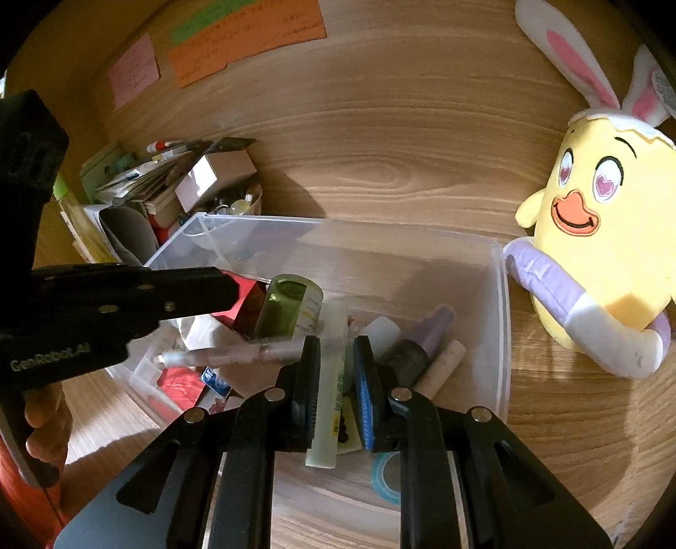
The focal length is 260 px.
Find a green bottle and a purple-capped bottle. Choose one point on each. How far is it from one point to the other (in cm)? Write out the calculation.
Green bottle: at (287, 308), depth ≈ 16.4 cm
Purple-capped bottle: at (427, 338), depth ≈ 15.9 cm
Difference across the image ≈ 9.2 cm
Depth difference = 16.4 − 15.9 = 0.5 cm
Distance = √(difference across the image² + depth difference²) = √(9.2² + 0.5²) = 9.2 cm
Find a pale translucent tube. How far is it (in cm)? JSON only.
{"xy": [330, 380], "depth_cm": 13.1}
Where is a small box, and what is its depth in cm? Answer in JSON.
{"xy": [215, 173], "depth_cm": 23.0}
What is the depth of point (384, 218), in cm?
28.6
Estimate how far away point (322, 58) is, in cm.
17.6
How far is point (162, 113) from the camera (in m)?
0.259
